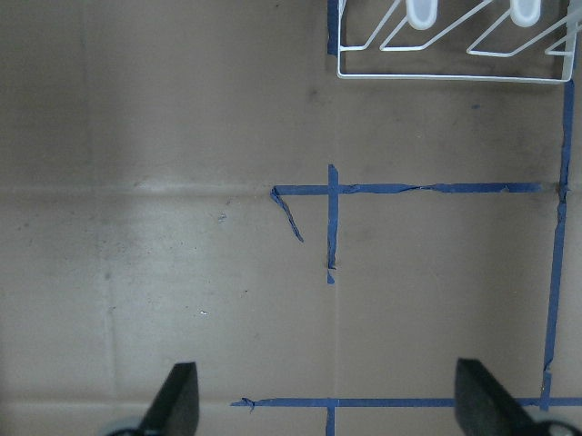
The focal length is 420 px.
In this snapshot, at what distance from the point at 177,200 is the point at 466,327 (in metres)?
0.341

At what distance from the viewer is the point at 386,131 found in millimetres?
432

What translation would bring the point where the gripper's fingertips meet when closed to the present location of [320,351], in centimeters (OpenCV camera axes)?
(1.9, 9.0, 30.7)

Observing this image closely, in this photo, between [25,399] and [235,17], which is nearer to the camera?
[235,17]

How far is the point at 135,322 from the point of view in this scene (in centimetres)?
46.7

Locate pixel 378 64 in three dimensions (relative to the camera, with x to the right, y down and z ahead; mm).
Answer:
(86, -154, 423)

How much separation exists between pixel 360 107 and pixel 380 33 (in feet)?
0.243

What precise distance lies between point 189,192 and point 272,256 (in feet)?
0.364

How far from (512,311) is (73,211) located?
19.04 inches

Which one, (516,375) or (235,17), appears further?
(516,375)

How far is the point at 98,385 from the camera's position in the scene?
1.571 feet

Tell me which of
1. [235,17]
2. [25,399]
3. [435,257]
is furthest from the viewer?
[25,399]

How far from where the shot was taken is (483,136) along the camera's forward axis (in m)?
0.431

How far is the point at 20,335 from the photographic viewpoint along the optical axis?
472mm

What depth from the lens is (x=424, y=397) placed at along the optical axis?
1.552 feet

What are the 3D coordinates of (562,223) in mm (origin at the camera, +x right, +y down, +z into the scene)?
(283, 6, 442)

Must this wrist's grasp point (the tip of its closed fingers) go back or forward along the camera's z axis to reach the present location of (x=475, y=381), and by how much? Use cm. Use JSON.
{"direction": "back", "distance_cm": 3.0}

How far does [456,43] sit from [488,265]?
0.231m

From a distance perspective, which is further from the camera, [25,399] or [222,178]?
[25,399]

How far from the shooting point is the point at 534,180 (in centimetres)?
43.7

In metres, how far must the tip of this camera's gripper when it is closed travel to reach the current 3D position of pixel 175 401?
0.061

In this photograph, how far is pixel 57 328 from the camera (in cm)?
47.0

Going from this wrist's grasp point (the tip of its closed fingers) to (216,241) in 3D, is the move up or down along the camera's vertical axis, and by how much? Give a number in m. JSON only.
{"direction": "up", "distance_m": 0.033}

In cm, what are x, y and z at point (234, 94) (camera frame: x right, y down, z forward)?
(-6.0, -12.5, 43.0)

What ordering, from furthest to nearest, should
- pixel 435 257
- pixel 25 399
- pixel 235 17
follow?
pixel 25 399
pixel 435 257
pixel 235 17

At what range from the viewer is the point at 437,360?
46.7 centimetres

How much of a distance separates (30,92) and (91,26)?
93 mm
